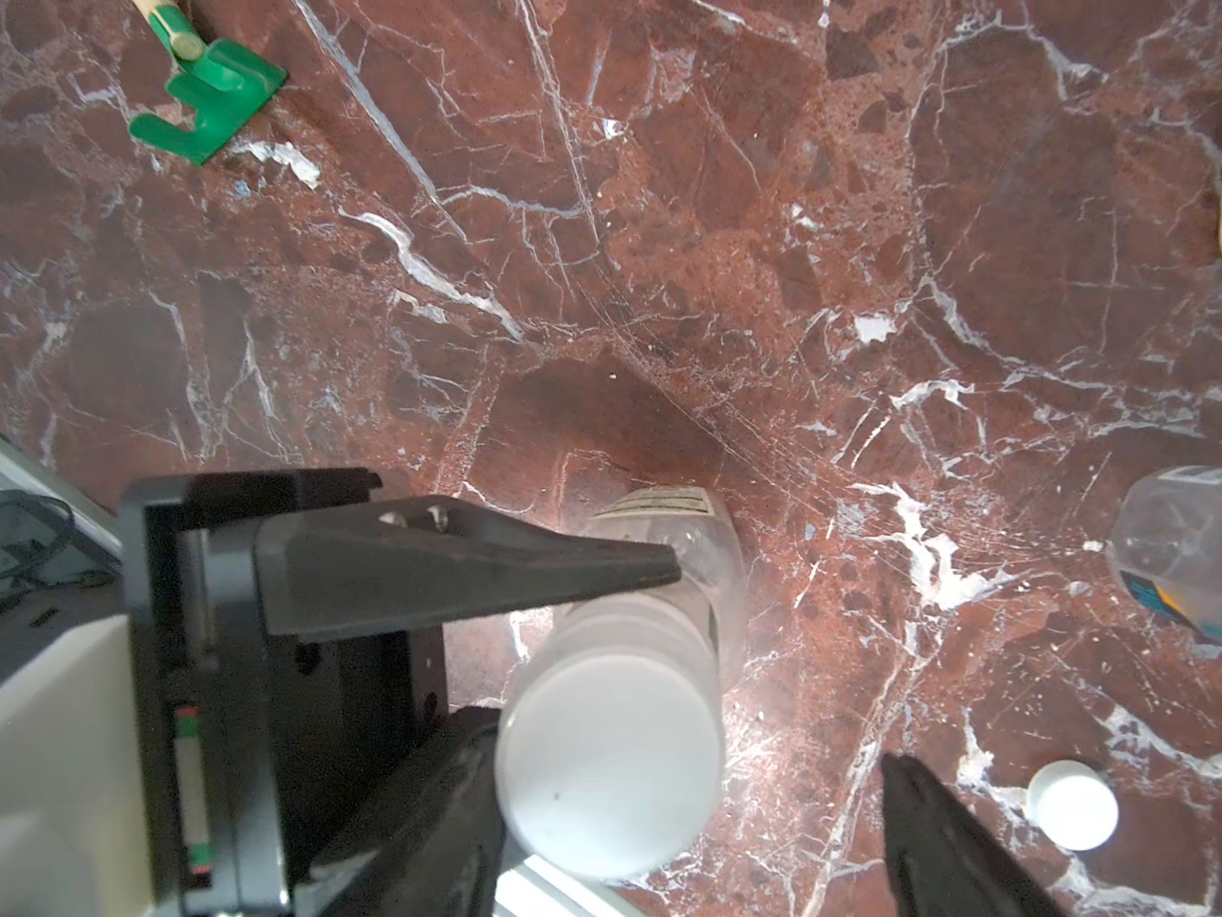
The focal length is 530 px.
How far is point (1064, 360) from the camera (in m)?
0.274
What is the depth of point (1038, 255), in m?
0.272
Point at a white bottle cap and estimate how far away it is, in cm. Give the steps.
Pixel: (1069, 798)
Endpoints: (1046, 834), (1099, 775)
Apparent size = sqrt((1099 - 1046)^2 + (834 - 775)^2) = 79 px
True size: about 4.0 cm
Distance = focal length * true size / apparent size = 530 * 4.0 / 79 = 26.8 cm
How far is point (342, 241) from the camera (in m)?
0.306
